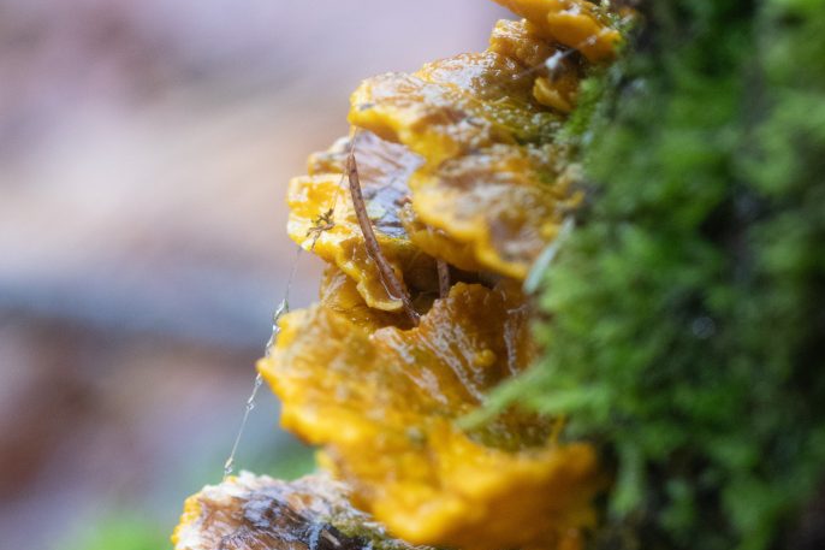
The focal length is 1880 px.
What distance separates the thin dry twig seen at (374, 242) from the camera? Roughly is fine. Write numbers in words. twelve centimetres
